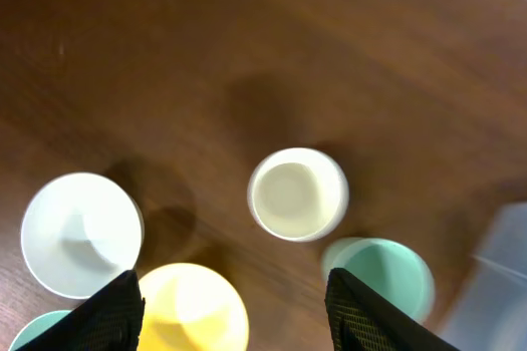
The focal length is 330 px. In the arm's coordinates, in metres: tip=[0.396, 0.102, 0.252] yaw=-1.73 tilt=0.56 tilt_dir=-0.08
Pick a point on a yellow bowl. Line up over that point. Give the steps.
Yellow bowl: pixel (195, 319)
Where the gripper would land: (247, 226)
Error right in the image ≈ -0.055 m
Error up in the image ≈ -0.099 m
Image right, in the arm's axes = (cos(yaw), sin(yaw)) = (cos(-1.73), sin(-1.73)) = (-0.159, -0.987)
Image up, in the arm's axes = (-sin(yaw), cos(yaw)) = (0.987, -0.159)
Move = error right * image right + error up * image up = -0.055 * (-0.159, -0.987) + (-0.099) * (0.987, -0.159) = (-0.089, 0.070) m
Goal = tip + move = (0.396, 0.102) + (-0.089, 0.070) = (0.307, 0.172) m
Length of the move = sqrt((-0.089)^2 + 0.070^2) = 0.113 m
Lined up before moving (within 0.02 m)? 0.113 >= 0.02, so no
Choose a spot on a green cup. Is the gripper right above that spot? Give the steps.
Green cup: pixel (389, 267)
Where the gripper would land: (247, 226)
Error right in the image ≈ 0.139 m
Error up in the image ≈ -0.035 m
Image right, in the arm's axes = (cos(yaw), sin(yaw)) = (cos(-1.73), sin(-1.73)) = (-0.159, -0.987)
Image up, in the arm's axes = (-sin(yaw), cos(yaw)) = (0.987, -0.159)
Move = error right * image right + error up * image up = 0.139 * (-0.159, -0.987) + (-0.035) * (0.987, -0.159) = (-0.057, -0.132) m
Goal = tip + move = (0.396, 0.102) + (-0.057, -0.132) = (0.339, -0.030) m
Length of the move = sqrt((-0.057)^2 + (-0.132)^2) = 0.144 m
Lined up (within 0.02 m)? 0.144 >= 0.02, so no
